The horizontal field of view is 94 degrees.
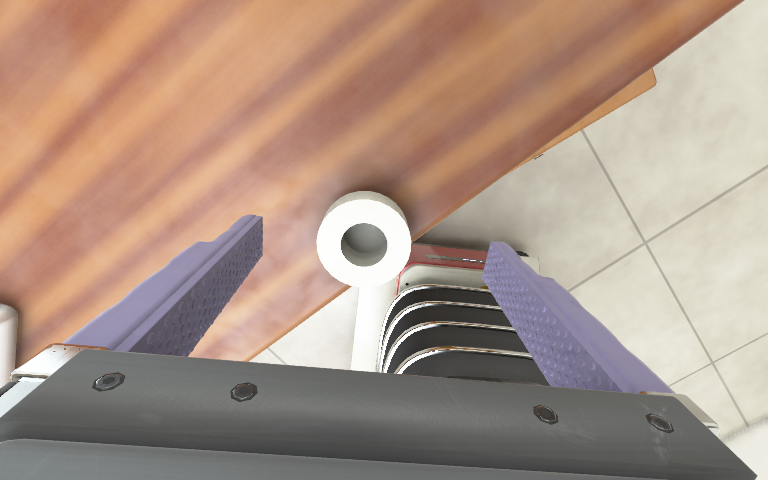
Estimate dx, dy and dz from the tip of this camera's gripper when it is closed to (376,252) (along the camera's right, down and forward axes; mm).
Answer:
(-2, 5, 77)

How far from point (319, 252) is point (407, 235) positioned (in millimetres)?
65

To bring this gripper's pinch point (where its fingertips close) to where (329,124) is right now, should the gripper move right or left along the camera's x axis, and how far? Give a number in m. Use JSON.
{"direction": "left", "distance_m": 0.034}

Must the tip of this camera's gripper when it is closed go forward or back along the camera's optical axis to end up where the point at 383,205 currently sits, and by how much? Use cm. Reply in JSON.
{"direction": "forward", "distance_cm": 4.2}

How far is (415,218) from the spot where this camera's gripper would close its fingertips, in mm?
81

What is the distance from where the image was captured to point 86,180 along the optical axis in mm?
265

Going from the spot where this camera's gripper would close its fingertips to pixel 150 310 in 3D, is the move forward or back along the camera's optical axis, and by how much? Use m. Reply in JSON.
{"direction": "back", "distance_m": 0.104}

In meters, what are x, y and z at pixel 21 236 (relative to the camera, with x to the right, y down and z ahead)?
(-0.279, -0.003, 0.279)

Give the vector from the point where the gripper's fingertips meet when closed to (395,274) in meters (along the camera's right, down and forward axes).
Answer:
(0.013, 0.021, 0.061)

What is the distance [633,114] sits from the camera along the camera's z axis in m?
1.01

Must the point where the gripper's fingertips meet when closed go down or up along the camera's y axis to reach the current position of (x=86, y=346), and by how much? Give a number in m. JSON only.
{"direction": "down", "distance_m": 0.021}

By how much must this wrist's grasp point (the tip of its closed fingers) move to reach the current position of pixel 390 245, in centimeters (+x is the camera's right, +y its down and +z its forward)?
(0.9, -0.1, 5.2)

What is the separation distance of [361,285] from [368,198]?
0.218 ft

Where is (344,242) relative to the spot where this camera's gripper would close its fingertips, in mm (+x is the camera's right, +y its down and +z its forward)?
(-27, -3, 73)

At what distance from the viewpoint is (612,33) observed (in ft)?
0.78

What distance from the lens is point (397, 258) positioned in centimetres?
26.4

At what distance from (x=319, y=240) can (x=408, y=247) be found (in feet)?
0.21

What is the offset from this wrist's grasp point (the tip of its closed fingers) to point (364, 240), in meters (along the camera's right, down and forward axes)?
(-0.011, -0.004, 0.078)

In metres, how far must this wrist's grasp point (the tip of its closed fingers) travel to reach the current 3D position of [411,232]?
0.08

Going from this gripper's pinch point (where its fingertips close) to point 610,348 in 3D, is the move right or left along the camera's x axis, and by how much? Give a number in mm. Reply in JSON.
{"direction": "right", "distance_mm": 77}
